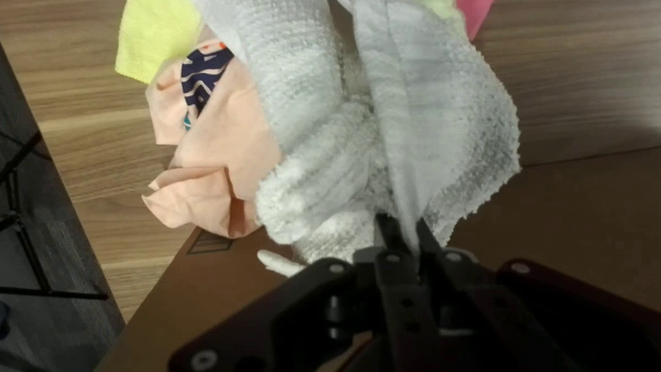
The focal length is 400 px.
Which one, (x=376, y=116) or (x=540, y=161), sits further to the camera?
(x=540, y=161)

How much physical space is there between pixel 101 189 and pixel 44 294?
102.9 cm

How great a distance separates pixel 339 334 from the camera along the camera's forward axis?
12.2 centimetres

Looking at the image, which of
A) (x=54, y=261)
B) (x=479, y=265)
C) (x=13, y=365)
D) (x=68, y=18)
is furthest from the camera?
(x=13, y=365)

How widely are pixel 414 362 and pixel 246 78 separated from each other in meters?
0.256

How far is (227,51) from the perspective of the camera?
11.08 inches

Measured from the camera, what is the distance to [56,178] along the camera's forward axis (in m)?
1.213

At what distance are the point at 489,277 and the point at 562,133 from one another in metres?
0.304

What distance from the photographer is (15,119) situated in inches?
45.12

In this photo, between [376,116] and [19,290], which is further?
[19,290]

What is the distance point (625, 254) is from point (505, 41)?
190 mm

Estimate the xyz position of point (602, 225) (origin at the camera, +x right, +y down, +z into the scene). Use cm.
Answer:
(18.4, 2.6, 27.5)

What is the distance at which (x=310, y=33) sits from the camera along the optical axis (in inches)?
6.19

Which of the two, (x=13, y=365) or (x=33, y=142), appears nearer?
(x=33, y=142)

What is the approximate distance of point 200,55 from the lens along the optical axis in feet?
0.922

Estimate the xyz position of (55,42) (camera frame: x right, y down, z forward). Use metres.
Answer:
(-0.243, -0.127, 0.354)

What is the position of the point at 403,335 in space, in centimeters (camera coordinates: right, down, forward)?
(1.6, 3.2, 8.6)

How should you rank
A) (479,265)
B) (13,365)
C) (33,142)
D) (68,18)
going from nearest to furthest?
(479,265), (68,18), (33,142), (13,365)

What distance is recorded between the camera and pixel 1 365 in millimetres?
1447

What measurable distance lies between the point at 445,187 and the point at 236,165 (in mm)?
211

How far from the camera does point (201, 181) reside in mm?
333

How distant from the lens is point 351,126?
15.8 centimetres

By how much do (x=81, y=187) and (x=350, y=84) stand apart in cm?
36.3
